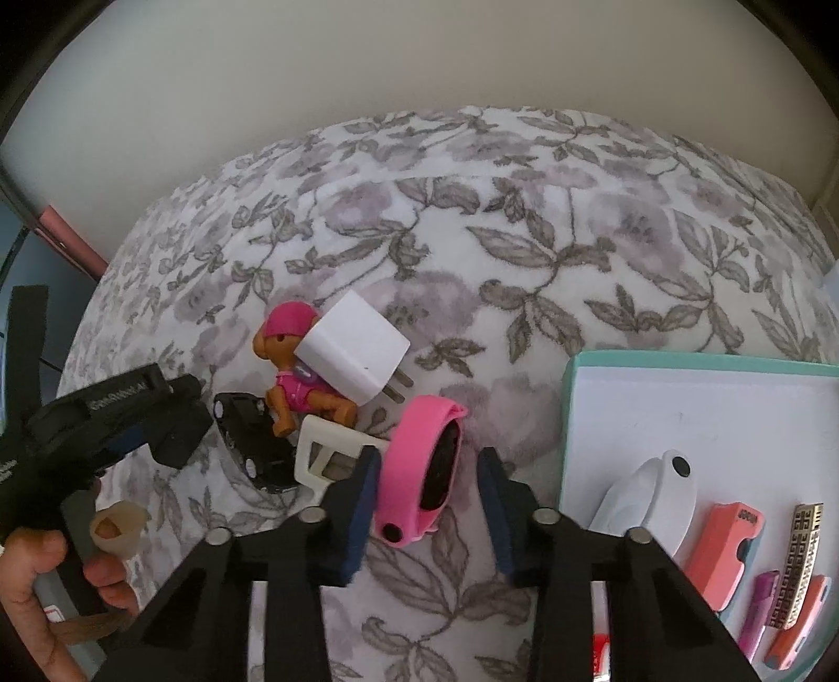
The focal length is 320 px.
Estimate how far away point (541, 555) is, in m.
0.07
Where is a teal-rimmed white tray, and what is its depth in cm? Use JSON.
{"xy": [682, 399], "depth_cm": 12.7}
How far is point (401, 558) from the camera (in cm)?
13.6
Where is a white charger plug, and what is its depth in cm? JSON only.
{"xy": [357, 352], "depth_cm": 14.0}
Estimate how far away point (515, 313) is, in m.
0.17
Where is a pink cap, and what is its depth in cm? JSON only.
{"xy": [291, 319], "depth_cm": 16.0}
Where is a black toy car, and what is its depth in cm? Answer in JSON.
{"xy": [252, 441], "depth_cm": 14.8}
